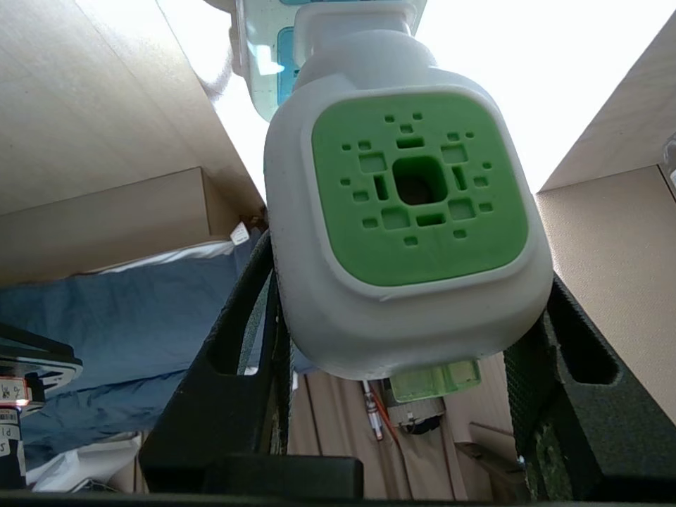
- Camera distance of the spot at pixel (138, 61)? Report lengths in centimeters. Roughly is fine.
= 112
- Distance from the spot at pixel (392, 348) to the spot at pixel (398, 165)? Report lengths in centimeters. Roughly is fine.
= 3
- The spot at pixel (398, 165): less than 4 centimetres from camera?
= no
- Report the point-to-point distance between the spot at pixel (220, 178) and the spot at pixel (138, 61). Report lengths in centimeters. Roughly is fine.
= 59
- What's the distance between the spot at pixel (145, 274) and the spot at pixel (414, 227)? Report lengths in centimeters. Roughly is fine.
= 148
